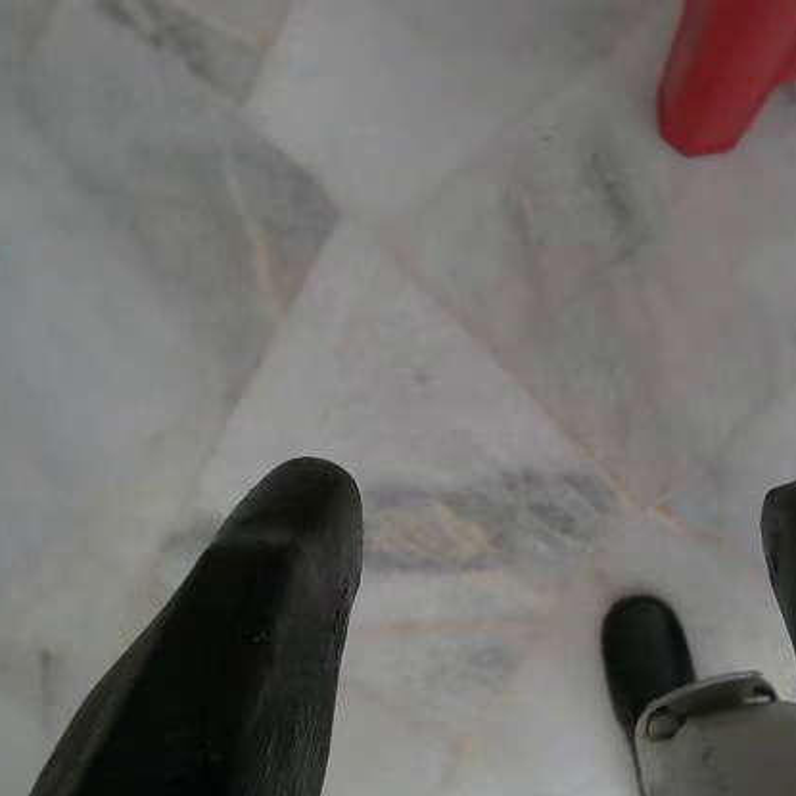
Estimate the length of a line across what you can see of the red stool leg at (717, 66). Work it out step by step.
Physical span ≈ 8.1 cm
Endpoints: (671, 53), (776, 84)
Span in the image = √((776 - 671)² + (84 - 53)²) = 109 px
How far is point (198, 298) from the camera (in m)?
0.670
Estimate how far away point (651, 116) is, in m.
0.640
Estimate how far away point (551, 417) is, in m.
0.645
